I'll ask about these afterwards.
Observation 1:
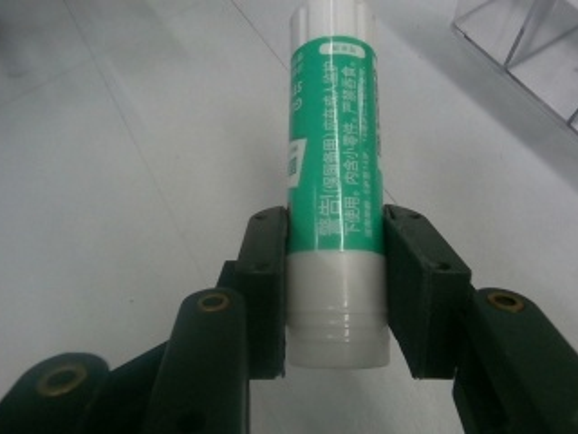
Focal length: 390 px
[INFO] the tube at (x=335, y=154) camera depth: 0.081 m
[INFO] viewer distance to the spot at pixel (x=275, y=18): 0.233 m
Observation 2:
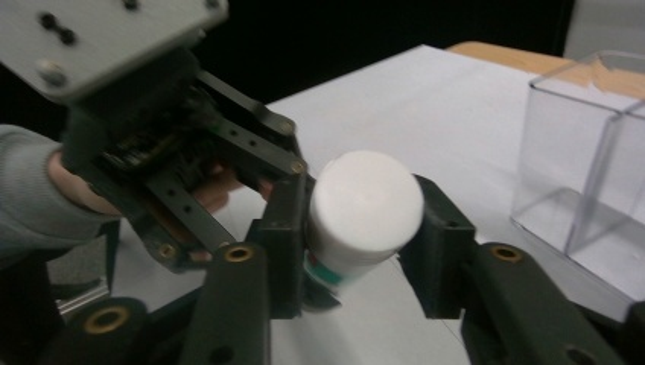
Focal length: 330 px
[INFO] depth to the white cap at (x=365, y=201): 0.081 m
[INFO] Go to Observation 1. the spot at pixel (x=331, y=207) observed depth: 0.079 m
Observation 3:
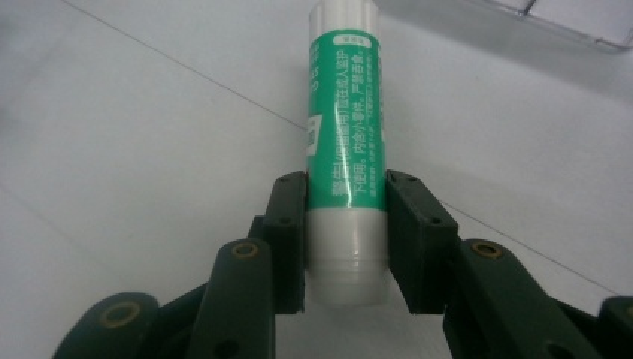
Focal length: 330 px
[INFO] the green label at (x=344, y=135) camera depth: 0.080 m
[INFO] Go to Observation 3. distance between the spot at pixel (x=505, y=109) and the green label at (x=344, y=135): 0.083 m
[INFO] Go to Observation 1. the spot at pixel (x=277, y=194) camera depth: 0.188 m
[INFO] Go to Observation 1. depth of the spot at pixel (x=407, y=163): 0.182 m
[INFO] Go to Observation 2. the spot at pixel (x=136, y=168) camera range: 0.129 m
